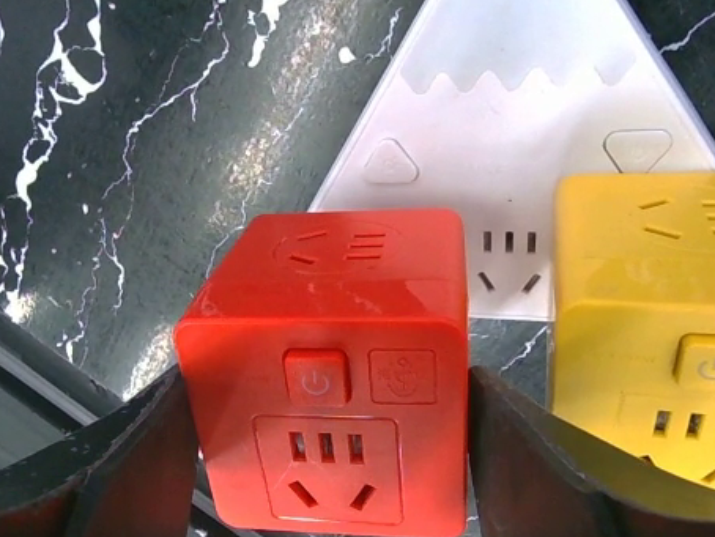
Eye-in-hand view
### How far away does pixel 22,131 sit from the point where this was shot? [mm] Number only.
259

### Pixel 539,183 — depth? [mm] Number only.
171

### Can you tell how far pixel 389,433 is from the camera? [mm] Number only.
126

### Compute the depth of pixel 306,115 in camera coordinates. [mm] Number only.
223

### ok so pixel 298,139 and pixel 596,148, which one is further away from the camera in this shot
pixel 298,139

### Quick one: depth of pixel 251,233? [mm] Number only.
158

